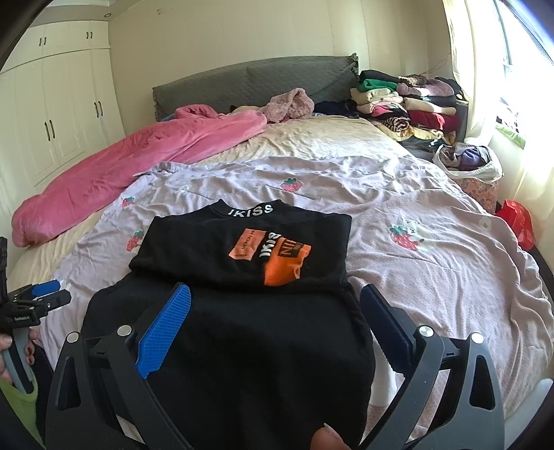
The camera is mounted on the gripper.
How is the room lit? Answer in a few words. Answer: Bright light from the right
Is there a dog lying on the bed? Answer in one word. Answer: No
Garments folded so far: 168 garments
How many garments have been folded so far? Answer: So far, 168 garments have been folded.
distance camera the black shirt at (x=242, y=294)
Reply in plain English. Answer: The black shirt at (x=242, y=294) sits about 27.8 centimetres away.
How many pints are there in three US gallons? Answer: There are 24 pints in three US gallons.
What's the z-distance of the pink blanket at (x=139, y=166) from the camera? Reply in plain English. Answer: The depth is 77.1 centimetres.
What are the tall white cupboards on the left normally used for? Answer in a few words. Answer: Storing clothes and household items
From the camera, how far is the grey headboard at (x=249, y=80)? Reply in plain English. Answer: That's 169.5 centimetres.
